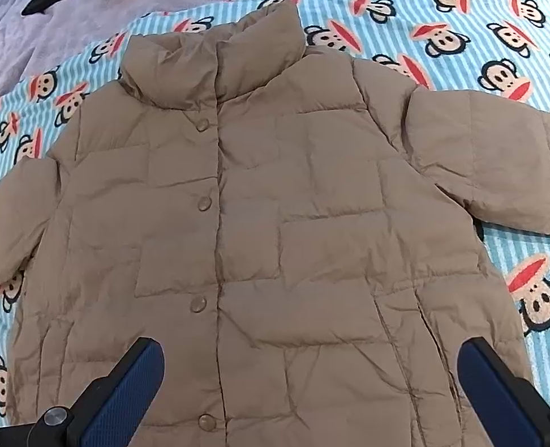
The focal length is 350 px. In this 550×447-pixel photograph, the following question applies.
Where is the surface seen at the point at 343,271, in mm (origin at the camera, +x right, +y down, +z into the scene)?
(58, 41, 291)

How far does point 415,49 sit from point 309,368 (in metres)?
0.418

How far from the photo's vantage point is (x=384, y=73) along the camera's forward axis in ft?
1.210

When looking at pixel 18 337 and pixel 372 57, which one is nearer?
pixel 18 337

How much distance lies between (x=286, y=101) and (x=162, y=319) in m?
0.260

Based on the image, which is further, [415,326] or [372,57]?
[372,57]

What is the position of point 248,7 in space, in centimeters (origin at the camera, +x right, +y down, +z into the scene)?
(-5.0, -34.3, 47.7)

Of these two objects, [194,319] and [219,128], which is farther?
[219,128]

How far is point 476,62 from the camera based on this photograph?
1.225 ft

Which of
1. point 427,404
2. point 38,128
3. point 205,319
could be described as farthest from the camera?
point 38,128

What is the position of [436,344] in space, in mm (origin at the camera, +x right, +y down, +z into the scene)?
(134, 100, 255)

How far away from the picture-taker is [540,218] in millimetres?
277

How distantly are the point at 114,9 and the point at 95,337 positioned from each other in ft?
2.016

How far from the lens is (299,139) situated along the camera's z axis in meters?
0.354

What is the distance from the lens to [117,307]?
1.009 ft

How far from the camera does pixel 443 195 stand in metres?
0.306

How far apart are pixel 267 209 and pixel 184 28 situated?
1.164 feet

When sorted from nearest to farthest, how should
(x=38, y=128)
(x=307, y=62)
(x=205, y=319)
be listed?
(x=205, y=319), (x=307, y=62), (x=38, y=128)

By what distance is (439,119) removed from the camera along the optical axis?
0.333 m

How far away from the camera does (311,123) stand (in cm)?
35.8

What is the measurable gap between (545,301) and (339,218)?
0.763 ft

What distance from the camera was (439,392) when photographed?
0.235m
